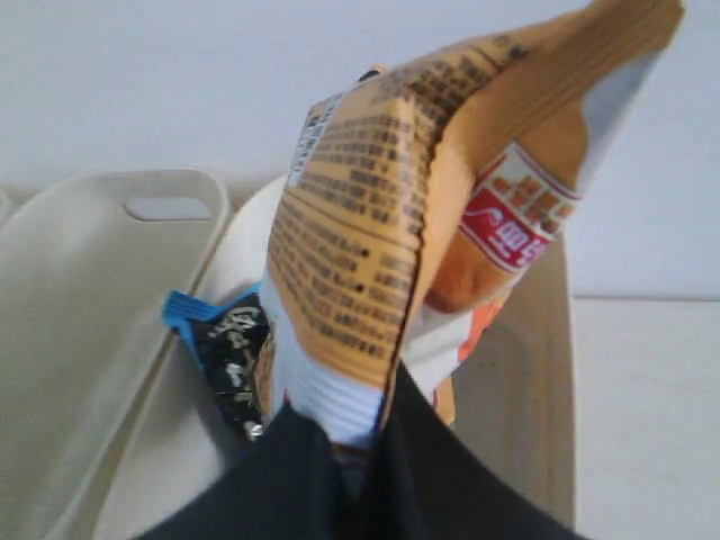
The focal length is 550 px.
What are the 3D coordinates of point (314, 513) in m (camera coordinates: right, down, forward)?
(-0.005, 0.030, 0.063)

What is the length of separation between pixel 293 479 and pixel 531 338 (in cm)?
17.6

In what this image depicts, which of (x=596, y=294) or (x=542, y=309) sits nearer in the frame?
(x=542, y=309)

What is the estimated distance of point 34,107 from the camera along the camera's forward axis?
367 millimetres

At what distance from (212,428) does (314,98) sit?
18.2 cm

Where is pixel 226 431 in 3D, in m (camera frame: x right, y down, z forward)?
(-0.069, 0.097, 0.293)

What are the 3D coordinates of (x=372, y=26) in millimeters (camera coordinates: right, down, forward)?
(7, -104, 261)

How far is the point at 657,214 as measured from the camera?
312mm

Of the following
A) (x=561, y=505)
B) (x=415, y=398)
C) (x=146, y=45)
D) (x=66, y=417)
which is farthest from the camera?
(x=66, y=417)

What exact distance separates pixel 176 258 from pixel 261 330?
19.8 centimetres

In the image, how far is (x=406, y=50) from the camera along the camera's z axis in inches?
10.51

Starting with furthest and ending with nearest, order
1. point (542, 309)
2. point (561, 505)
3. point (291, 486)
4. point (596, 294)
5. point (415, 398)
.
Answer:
point (596, 294), point (542, 309), point (561, 505), point (415, 398), point (291, 486)

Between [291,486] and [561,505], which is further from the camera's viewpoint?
[561,505]

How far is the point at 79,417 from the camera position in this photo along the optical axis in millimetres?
435

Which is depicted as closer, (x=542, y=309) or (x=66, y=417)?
(x=542, y=309)

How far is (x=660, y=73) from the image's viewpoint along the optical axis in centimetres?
24.6

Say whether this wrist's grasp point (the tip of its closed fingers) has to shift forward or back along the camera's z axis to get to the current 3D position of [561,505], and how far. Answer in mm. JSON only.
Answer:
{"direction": "forward", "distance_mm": 58}

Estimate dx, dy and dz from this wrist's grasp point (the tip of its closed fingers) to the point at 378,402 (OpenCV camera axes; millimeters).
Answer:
(4, -9, -37)

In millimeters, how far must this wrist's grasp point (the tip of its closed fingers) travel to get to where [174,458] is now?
178

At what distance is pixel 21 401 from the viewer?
0.399 m

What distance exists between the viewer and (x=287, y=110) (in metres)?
0.314

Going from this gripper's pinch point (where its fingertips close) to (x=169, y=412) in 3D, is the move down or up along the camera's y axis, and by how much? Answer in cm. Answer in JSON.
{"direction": "down", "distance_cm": 4.5}

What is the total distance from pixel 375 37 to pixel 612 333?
0.240 meters

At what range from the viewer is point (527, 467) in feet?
0.647

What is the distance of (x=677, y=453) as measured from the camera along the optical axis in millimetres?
305

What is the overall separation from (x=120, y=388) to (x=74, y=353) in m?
0.045

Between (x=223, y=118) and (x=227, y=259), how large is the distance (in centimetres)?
8.7
